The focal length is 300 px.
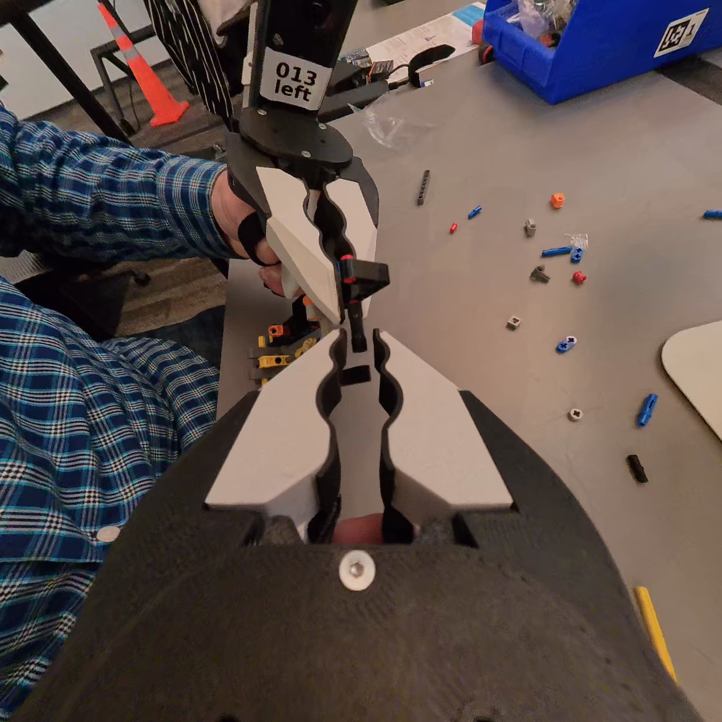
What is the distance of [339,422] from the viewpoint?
0.823 ft

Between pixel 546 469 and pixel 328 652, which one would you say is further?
pixel 546 469

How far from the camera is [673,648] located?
0.496 feet

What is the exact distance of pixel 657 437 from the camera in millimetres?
195

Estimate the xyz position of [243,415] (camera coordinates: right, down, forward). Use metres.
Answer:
(-0.033, 0.015, 0.084)

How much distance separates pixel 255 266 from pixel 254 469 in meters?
0.353

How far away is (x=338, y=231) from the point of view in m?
0.184

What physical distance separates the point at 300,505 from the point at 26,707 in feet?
0.142

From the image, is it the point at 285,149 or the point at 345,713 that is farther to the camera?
the point at 285,149

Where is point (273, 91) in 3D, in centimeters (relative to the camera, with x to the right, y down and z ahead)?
(-5.4, -16.8, 18.9)

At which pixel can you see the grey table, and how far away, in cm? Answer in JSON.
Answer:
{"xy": [508, 390], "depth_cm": 23.1}

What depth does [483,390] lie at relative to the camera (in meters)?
0.236

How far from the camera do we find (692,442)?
0.190 meters

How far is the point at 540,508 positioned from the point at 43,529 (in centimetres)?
20.8

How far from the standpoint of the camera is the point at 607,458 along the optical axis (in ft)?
0.642

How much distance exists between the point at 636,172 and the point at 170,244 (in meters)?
0.472

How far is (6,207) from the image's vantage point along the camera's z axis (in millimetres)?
285

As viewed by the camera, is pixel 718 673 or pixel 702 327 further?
pixel 702 327
